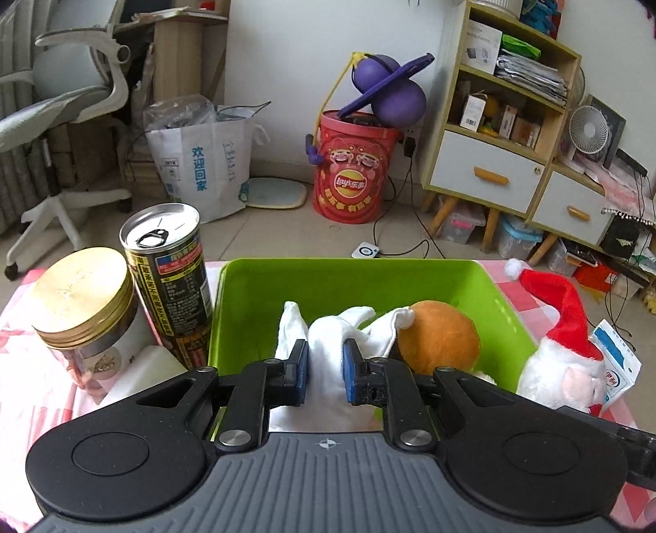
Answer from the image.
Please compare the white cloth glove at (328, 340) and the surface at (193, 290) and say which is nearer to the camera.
The white cloth glove at (328, 340) is in front.
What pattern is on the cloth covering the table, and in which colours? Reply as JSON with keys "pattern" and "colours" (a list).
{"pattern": "checked", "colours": ["pink", "white"]}
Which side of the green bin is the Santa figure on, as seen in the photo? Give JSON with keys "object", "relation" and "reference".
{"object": "Santa figure", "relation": "right of", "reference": "green bin"}
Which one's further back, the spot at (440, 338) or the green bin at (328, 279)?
I'd go with the green bin.
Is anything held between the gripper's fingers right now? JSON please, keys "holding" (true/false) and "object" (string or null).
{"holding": false, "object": null}
